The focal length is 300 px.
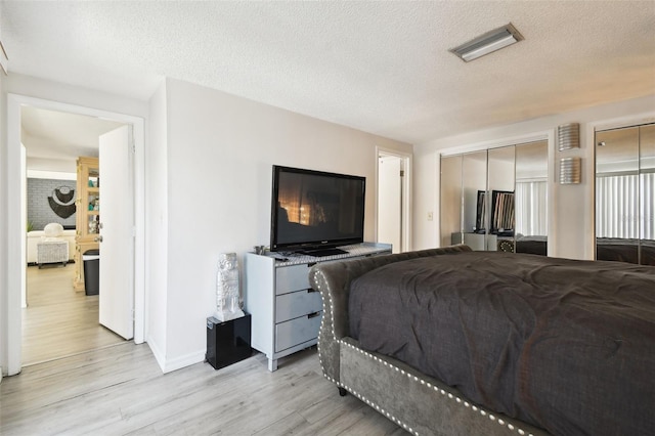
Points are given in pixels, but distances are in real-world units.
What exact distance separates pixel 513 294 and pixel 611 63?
2.15 m

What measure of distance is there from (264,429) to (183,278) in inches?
52.7

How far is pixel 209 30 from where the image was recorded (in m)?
1.79

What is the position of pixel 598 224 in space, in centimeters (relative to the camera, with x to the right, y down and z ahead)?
(284, 7, 310)

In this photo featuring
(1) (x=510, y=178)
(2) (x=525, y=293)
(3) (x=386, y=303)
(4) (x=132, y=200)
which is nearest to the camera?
(2) (x=525, y=293)

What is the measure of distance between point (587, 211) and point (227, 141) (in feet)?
12.4

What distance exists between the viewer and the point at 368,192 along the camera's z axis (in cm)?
409

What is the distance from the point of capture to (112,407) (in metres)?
1.91

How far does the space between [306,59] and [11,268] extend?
9.07 feet

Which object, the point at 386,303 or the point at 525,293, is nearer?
the point at 525,293

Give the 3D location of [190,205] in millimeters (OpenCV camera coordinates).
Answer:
(-1157, -108, 2500)

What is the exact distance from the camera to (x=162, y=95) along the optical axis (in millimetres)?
2467

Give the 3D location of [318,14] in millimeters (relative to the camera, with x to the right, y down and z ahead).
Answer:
(-49, -1135, 1648)

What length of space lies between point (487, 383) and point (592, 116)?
3.36m

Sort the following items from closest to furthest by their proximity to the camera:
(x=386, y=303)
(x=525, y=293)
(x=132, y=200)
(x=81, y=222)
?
(x=525, y=293) → (x=386, y=303) → (x=132, y=200) → (x=81, y=222)

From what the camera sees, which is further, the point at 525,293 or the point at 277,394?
the point at 277,394

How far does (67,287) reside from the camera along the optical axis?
193 inches

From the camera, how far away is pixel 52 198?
7.81 m

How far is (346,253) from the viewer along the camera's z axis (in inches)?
118

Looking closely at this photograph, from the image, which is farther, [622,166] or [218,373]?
[622,166]

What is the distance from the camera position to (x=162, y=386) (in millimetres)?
2154

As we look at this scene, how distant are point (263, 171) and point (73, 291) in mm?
4092

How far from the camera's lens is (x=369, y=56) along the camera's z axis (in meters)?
2.09
